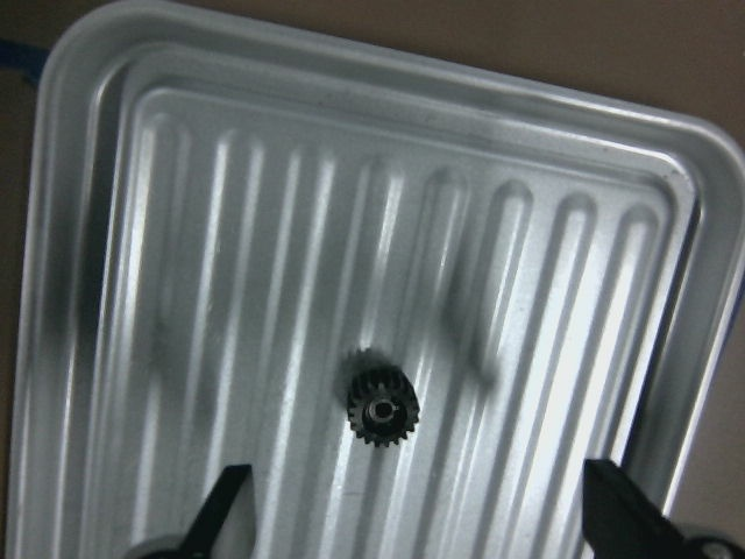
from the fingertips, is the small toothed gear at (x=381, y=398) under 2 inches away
yes
